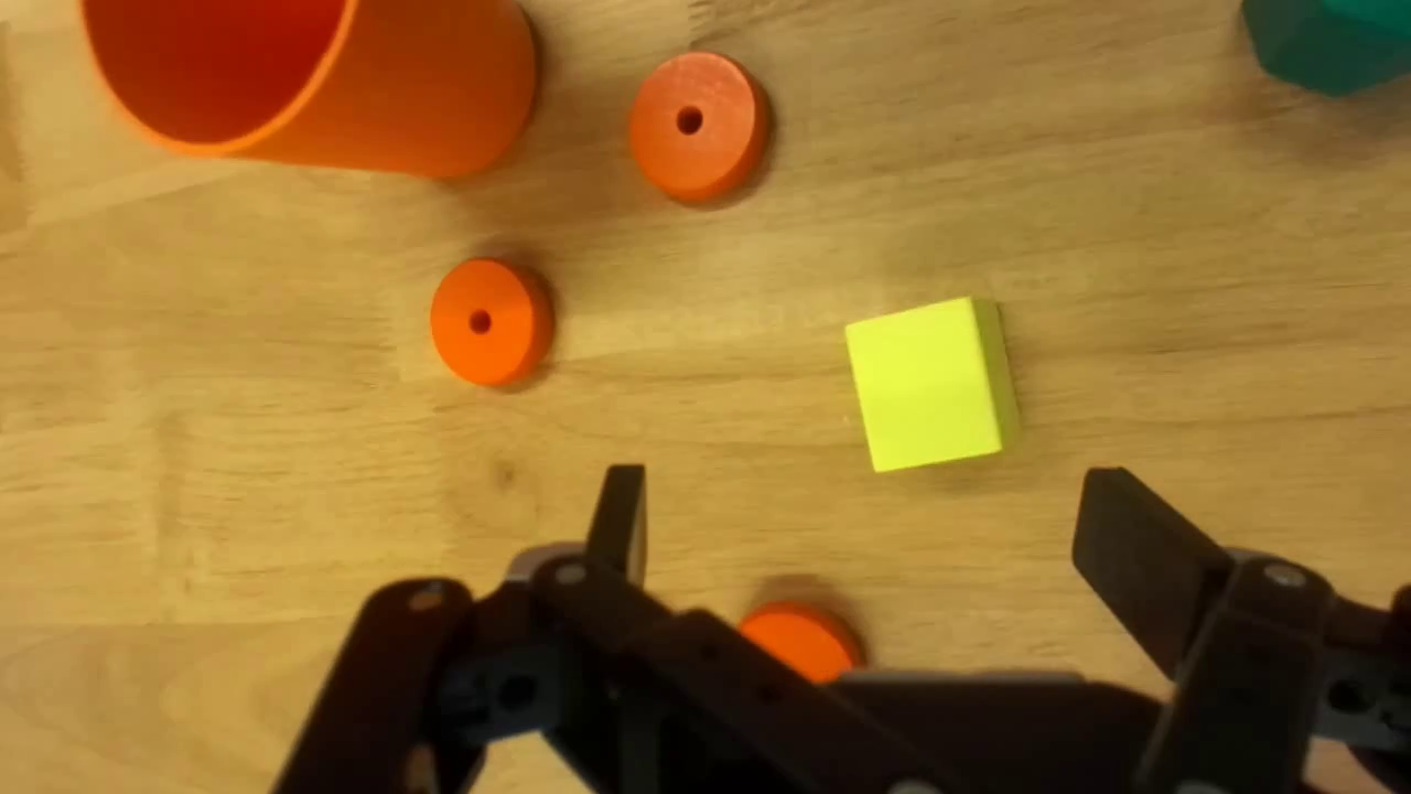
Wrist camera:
With y growing downward, would a filter keeping objects whose y is smaller than the y of the bright yellow cube-shaped block at (x=923, y=351) keep the tapered orange cup? Format: JSON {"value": "yes"}
Sliding the camera sideways to centre the bright yellow cube-shaped block at (x=923, y=351), which way should it move, right or left? Format: JSON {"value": "right"}
In a left-right mirrored copy of the photo, which side of the dark green many-sided block at (x=1329, y=42) is the tapered orange cup on, right or left? Format: JSON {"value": "right"}
Suppose a light puff of air blows the dark green many-sided block at (x=1329, y=42) slightly toward the camera's left. Do the dark green many-sided block at (x=1329, y=42) and the tapered orange cup end up closer together or further apart? Format: JSON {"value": "closer together"}
A caption banner slides in from one edge of the photo. From which edge, top or bottom, must it come to cover the orange disc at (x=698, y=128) before the bright yellow cube-shaped block at (x=923, y=351)? Format: JSON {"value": "top"}
If this photo were flipped top to bottom, would the bright yellow cube-shaped block at (x=923, y=351) appear to the left or right of the orange disc? Format: JSON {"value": "right"}
